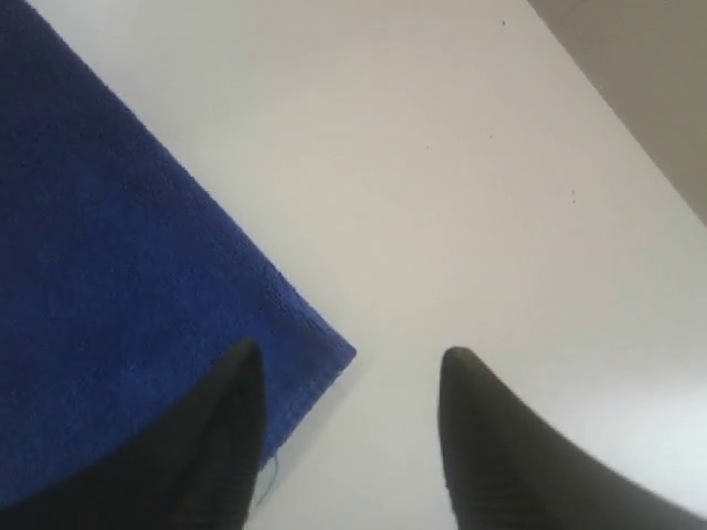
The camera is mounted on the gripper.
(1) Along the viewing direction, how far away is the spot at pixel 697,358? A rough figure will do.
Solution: 301 mm
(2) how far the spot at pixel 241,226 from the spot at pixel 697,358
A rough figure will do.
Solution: 258 mm
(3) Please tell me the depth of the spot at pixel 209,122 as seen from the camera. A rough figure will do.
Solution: 223 mm
